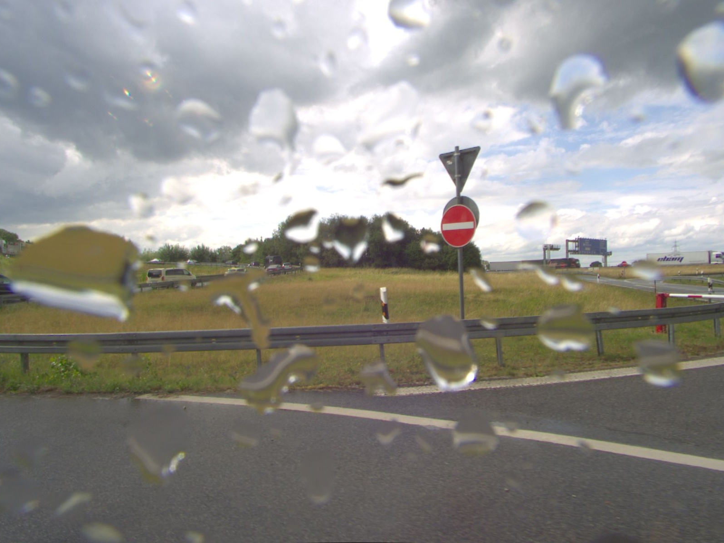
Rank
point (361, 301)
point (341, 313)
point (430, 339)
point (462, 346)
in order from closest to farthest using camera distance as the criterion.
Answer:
point (430, 339) → point (462, 346) → point (341, 313) → point (361, 301)

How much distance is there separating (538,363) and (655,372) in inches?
68.3

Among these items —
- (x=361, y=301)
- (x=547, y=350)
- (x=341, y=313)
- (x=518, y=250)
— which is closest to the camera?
(x=518, y=250)

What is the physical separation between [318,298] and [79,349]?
955 inches

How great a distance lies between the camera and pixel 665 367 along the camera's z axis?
700 centimetres

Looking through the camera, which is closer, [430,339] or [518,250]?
[430,339]

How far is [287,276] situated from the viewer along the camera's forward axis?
59328 millimetres

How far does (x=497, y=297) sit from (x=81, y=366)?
85.6ft

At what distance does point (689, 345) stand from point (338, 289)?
2871 centimetres

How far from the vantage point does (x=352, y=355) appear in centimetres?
957

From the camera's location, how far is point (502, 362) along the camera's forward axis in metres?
7.33

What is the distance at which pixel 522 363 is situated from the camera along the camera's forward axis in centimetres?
778

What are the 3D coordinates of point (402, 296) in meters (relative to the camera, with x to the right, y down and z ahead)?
(2.88, 1.67, 31.27)

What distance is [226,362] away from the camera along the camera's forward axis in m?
9.22

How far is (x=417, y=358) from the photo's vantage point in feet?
28.6

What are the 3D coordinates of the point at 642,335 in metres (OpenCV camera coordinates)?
(6.48, 1.42, 10.31)

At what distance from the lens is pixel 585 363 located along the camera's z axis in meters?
7.52

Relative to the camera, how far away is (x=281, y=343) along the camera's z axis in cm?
695

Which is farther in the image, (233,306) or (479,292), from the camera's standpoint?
(479,292)

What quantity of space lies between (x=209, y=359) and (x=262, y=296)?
2293cm

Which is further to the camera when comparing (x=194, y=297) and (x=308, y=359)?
(x=194, y=297)

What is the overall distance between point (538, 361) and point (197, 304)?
24507 mm

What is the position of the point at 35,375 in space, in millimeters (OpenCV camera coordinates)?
(-5286, 1614, 7086)
